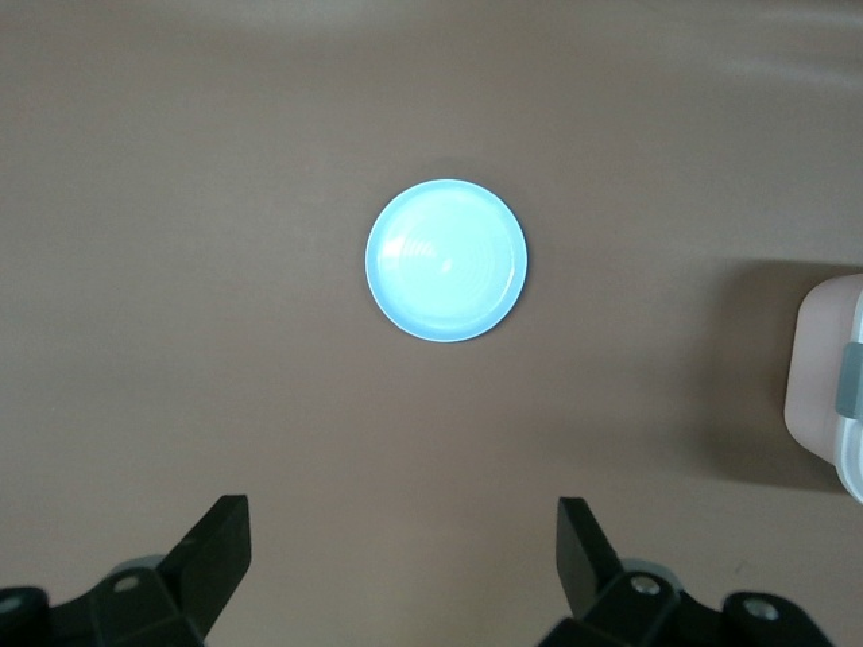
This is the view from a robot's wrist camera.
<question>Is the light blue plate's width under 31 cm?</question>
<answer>yes</answer>
